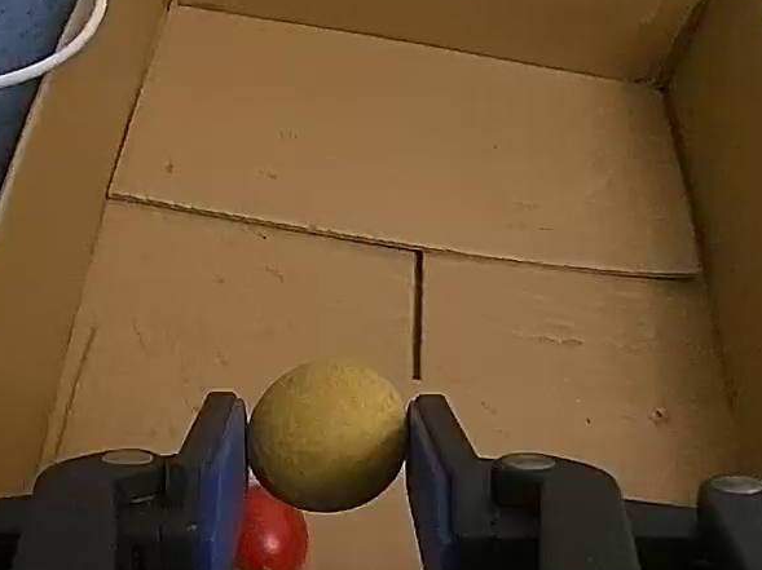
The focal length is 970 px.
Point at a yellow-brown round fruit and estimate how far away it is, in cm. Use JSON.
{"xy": [331, 420], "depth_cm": 13.6}
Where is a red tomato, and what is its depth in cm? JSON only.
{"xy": [274, 561], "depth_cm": 28.8}
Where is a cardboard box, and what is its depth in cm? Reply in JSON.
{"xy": [497, 146], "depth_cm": 45.7}
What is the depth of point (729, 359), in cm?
37.9
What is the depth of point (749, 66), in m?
0.405
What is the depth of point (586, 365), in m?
0.382
